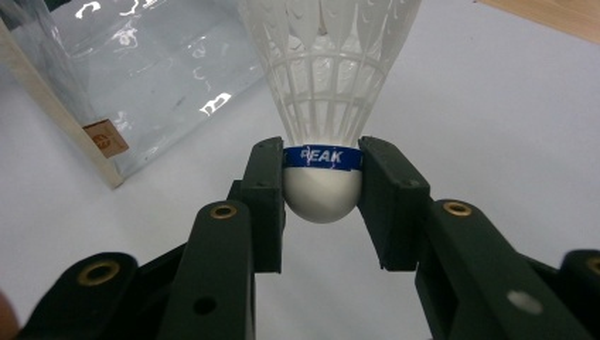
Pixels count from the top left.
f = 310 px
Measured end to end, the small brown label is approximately 3 centimetres.
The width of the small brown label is 2 centimetres.
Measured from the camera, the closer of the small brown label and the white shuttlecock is the white shuttlecock.
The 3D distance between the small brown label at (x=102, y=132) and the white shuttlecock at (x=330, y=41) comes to 19 centimetres.
